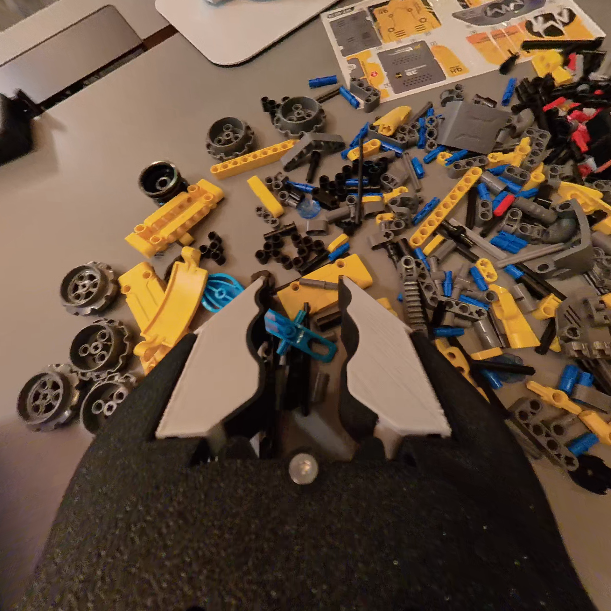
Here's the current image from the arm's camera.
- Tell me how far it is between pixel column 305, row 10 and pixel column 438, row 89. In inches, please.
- 6.2 in
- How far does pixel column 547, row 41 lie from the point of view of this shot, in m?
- 0.195 m
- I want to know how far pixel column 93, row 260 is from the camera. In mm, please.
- 195 mm
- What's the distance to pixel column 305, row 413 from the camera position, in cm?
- 14.3 cm
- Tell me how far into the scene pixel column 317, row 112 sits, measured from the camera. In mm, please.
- 191 mm
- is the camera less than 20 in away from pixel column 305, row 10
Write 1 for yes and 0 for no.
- 1
